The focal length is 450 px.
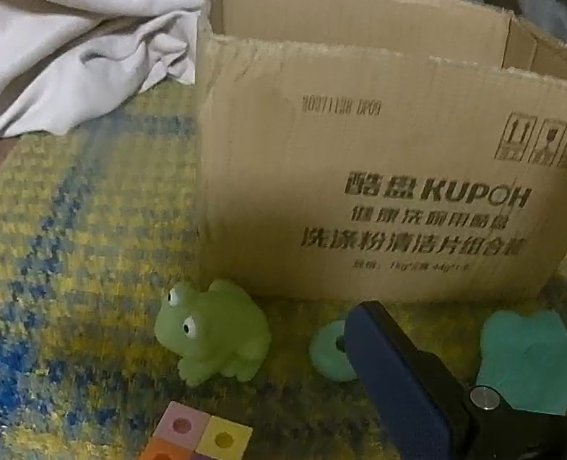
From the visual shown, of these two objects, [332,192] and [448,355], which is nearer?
[332,192]

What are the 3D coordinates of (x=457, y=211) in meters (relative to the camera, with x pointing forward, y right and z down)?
(0.214, 0.089, -0.007)

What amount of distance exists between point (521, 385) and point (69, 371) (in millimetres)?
242

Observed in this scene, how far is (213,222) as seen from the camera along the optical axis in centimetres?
21.4

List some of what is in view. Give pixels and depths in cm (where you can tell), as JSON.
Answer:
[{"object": "green frog toy", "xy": [216, 329], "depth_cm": 20.1}, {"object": "teal ring", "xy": [331, 346]}, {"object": "four-colour square block", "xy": [194, 456], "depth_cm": 17.0}, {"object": "open cardboard box", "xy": [400, 165], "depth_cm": 19.4}]

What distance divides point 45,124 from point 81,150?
2.09 inches

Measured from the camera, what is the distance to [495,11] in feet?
0.925

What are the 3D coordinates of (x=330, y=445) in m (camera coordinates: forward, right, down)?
(0.200, 0.028, 0.104)

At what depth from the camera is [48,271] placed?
0.824ft

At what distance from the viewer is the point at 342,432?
8.12 inches

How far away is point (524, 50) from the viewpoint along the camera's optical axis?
27.8cm

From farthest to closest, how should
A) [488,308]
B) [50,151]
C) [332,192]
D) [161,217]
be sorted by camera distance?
[50,151]
[161,217]
[488,308]
[332,192]

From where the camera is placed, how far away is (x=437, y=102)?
0.567 feet

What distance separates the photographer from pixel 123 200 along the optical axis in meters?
0.311

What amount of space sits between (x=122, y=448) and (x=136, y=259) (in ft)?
0.413

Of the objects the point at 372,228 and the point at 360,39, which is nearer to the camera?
the point at 372,228

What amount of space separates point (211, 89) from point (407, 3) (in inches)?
7.59

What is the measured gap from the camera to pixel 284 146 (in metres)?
0.185
